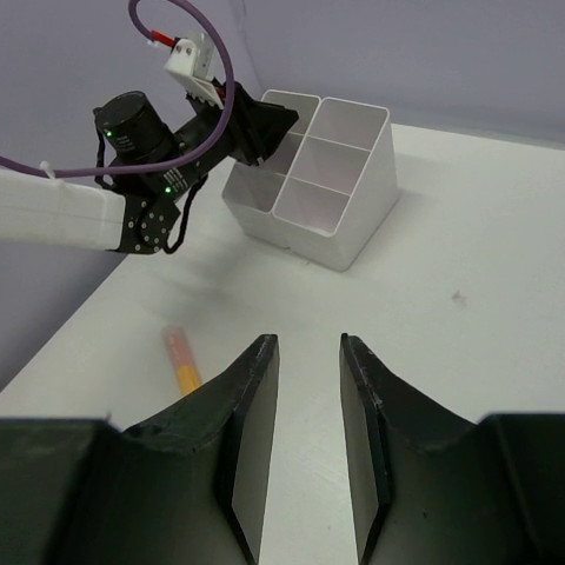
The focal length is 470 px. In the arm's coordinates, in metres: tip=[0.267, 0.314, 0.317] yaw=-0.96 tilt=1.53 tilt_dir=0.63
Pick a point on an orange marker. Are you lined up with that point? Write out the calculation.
Orange marker: at (181, 356)
Where the gripper would land if lowered vertically: (417, 531)
Offset right in the picture ≈ -0.253 m
Offset up in the picture ≈ 0.199 m
Picture right, in the arm's axes = (cos(yaw), sin(yaw)) = (cos(-0.96), sin(-0.96)) = (0.574, -0.819)
Picture up, in the arm's axes = (-sin(yaw), cos(yaw)) = (0.819, 0.574)
Move = offset right × picture right + offset up × picture up = -0.253 × (0.574, -0.819) + 0.199 × (0.819, 0.574) = (0.018, 0.321) m
New position = tip + move = (0.267, 0.314) + (0.018, 0.321) = (0.285, 0.635) m
Distance to move = √(0.018² + 0.321²) = 0.322 m
Lined up (within 0.02 m)? 0.322 ≥ 0.02, so no
